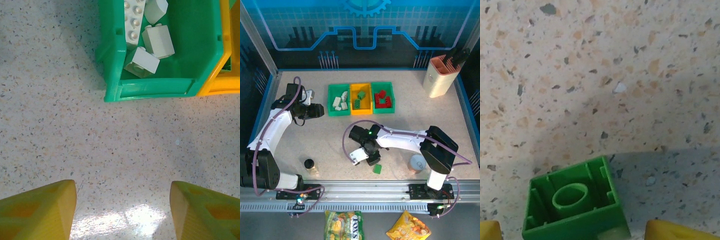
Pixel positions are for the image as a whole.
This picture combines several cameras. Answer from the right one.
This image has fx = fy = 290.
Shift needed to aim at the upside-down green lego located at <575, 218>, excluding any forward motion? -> right 0.0 in, up 0.3 in
